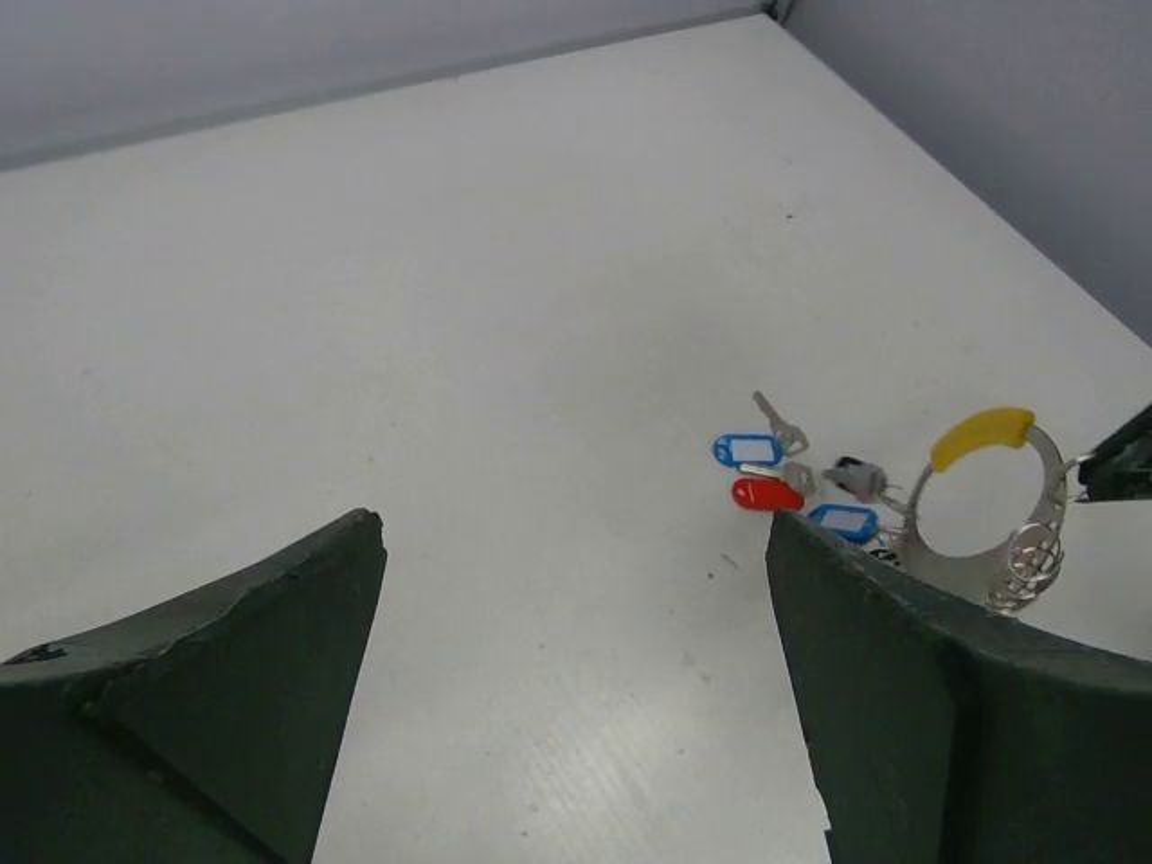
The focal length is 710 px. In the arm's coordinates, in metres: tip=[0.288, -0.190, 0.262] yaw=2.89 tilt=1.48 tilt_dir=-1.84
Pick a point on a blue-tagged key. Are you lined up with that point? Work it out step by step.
Blue-tagged key: at (729, 449)
Where the gripper would land, going straight down: (476, 747)
Gap right in the picture ~ 0.147 m
Gap up in the picture ~ 0.190 m
Picture right, in the arm's axes = (cos(yaw), sin(yaw)) = (cos(2.89), sin(2.89)) = (-0.969, 0.249)
Picture up, in the arm's axes = (-sin(yaw), cos(yaw)) = (-0.249, -0.969)
Move = gap right * picture right + gap up * picture up = 0.147 * (-0.969, 0.249) + 0.190 * (-0.249, -0.969) = (-0.190, -0.148) m
New position = tip + move = (0.288, -0.190) + (-0.190, -0.148) = (0.098, -0.338) m
Distance to move = sqrt((-0.190)**2 + (-0.148)**2) = 0.241 m
Lined up (within 0.02 m)? 0.241 >= 0.02, so no
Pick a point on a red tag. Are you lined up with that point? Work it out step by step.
Red tag: at (769, 495)
Where the gripper would land, going straight down: (476, 747)
Gap right in the picture ~ 0.171 m
Gap up in the picture ~ 0.159 m
Picture right, in the arm's axes = (cos(yaw), sin(yaw)) = (cos(2.89), sin(2.89)) = (-0.969, 0.249)
Picture up, in the arm's axes = (-sin(yaw), cos(yaw)) = (-0.249, -0.969)
Move = gap right * picture right + gap up * picture up = 0.171 * (-0.969, 0.249) + 0.159 * (-0.249, -0.969) = (-0.205, -0.111) m
New position = tip + move = (0.288, -0.190) + (-0.205, -0.111) = (0.083, -0.301) m
Distance to move = sqrt((-0.205)**2 + (-0.111)**2) = 0.233 m
Lined up (within 0.02 m)? 0.233 >= 0.02, so no
